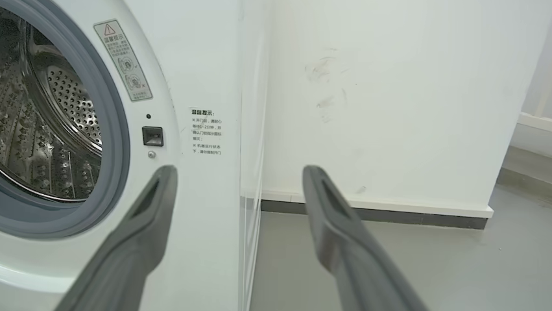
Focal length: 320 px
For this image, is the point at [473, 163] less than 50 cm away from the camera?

no

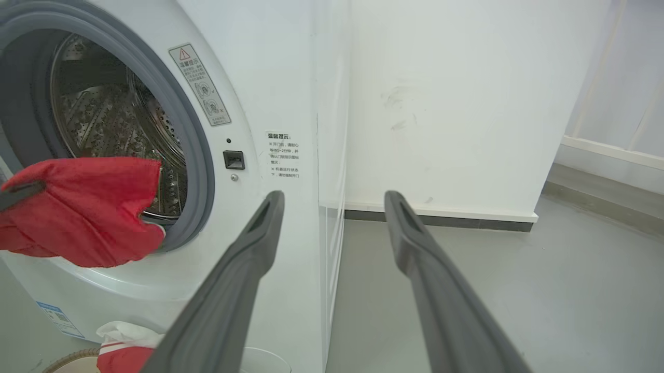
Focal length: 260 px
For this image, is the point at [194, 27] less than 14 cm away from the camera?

no

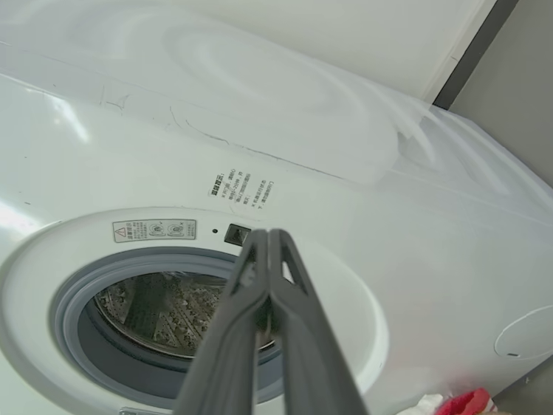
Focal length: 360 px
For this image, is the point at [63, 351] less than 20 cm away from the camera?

no

